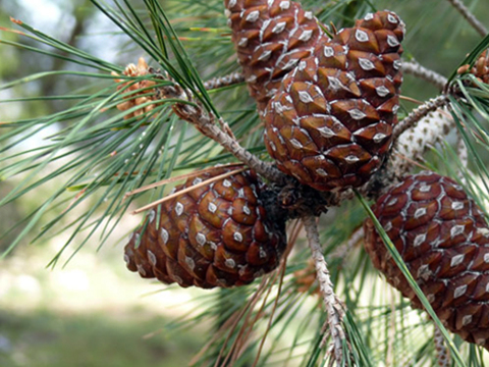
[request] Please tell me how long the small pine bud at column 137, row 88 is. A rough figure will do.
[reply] 24 mm
